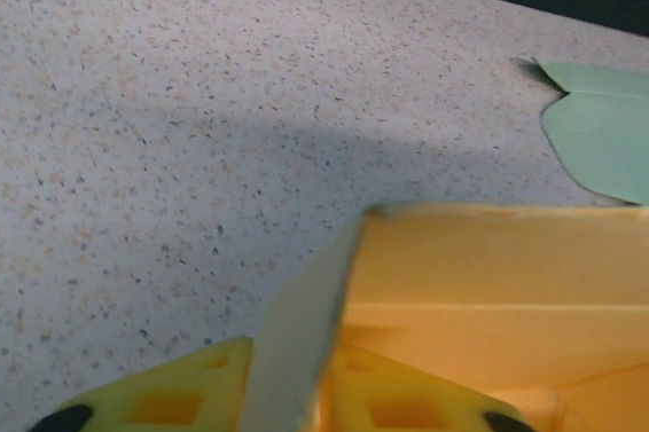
depth at the green sheet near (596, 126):
0.326 metres
left or right from the fingertips to the green sheet:
right
